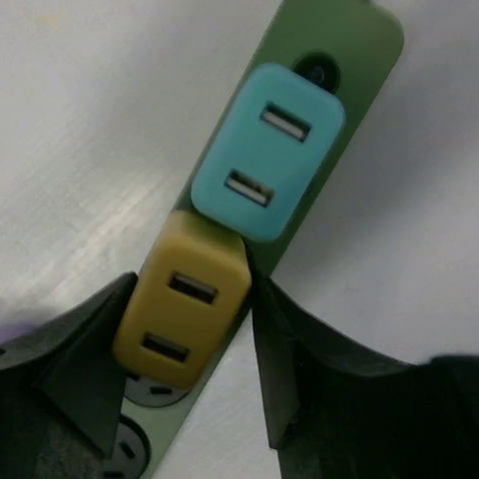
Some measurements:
(1) The teal plug vs the green strip, which is nearer the lens?
Solution: The teal plug
(2) I want to know how far the teal plug at [269, 150] is from the green strip at [350, 41]. Roughly is fine.
Solution: 0.07 metres
(3) In the real world, how long is the teal plug? Roughly is fine.
Solution: 0.04 metres
